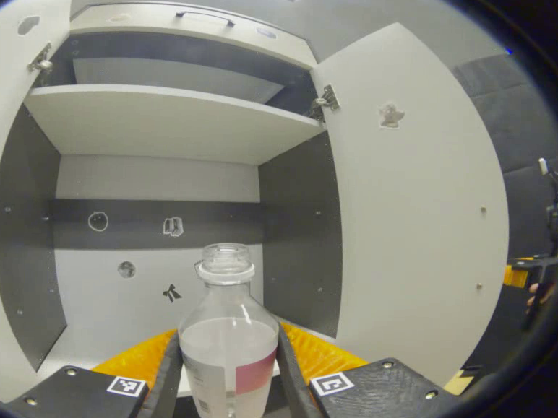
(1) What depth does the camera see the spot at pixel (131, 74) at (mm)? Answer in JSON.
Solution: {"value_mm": 338}
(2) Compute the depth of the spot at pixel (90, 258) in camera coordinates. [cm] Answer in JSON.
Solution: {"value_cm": 35.1}
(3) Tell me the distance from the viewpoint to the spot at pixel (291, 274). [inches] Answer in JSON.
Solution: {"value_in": 20.1}
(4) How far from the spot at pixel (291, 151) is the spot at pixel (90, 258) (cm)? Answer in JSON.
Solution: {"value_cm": 52.3}
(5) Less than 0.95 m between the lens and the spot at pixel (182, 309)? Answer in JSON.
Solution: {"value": true}
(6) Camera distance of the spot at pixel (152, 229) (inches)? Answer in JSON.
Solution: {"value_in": 17.5}
